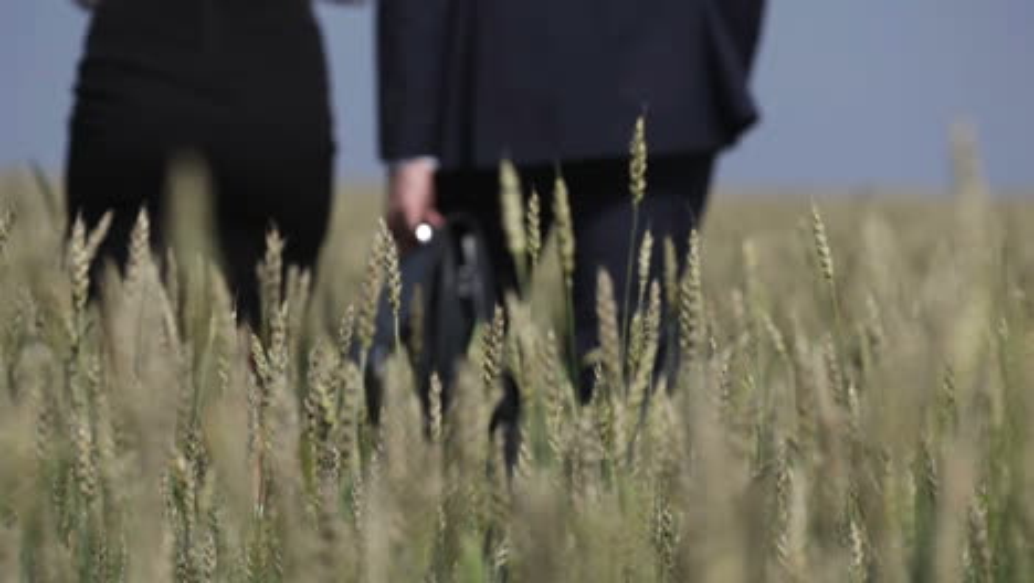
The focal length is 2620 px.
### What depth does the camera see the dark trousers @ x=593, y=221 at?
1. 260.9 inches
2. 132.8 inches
2. 132.8 inches

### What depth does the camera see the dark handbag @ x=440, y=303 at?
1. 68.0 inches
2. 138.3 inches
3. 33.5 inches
2. 138.3 inches

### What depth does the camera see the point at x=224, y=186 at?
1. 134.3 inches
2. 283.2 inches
1. 134.3 inches

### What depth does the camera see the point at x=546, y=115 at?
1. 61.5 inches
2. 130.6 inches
2. 130.6 inches

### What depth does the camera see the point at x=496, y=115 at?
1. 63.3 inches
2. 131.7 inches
2. 131.7 inches

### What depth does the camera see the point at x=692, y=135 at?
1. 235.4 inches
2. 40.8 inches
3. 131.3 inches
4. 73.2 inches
3. 131.3 inches

